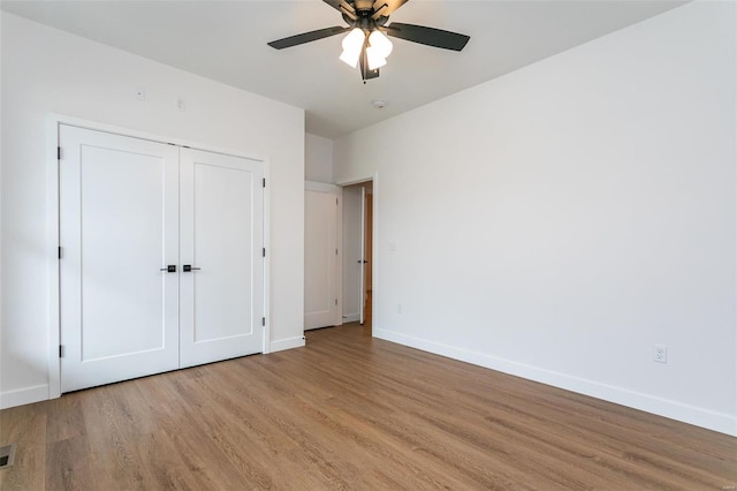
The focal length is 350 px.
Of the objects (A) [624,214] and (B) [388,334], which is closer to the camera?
(A) [624,214]

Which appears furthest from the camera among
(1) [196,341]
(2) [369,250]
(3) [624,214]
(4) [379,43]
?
(2) [369,250]

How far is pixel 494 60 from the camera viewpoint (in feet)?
10.5

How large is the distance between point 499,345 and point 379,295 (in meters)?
1.78

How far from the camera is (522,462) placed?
1989 mm

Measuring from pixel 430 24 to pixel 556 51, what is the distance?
1216 mm

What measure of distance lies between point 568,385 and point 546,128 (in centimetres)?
228

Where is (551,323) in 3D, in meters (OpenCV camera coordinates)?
(1.64, 0.70, 3.15)

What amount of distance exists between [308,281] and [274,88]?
104 inches

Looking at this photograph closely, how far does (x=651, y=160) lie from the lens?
264cm

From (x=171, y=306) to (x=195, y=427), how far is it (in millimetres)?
1424

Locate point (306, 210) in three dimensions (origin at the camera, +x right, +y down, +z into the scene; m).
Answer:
(-0.91, -0.52, 5.18)

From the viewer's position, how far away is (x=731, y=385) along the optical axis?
2312 mm

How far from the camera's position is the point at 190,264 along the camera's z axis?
351 cm

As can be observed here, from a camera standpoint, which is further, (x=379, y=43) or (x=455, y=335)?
(x=455, y=335)

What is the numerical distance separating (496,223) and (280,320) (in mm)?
2681

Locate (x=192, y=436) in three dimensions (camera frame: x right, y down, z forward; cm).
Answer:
(-112, 122, 224)

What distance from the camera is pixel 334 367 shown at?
11.7 feet

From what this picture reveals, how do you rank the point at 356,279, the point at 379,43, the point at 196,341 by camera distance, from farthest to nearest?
the point at 356,279 > the point at 196,341 > the point at 379,43

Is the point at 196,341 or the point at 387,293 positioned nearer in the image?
the point at 196,341

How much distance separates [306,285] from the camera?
5.16 metres

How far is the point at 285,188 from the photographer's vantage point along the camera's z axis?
4227mm

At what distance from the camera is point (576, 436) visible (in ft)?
7.48
